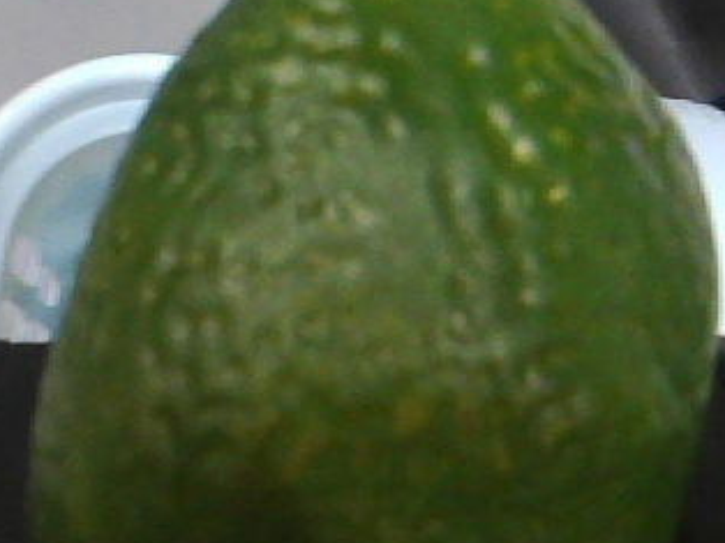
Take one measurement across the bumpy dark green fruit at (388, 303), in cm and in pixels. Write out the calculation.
Physical size ≈ 5.5 cm
Edge pixels: (70, 303), (716, 303)
Apparent size = 716 - 70 = 646 px
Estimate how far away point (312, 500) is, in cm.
8.0
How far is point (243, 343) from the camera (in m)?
0.082
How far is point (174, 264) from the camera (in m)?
0.087
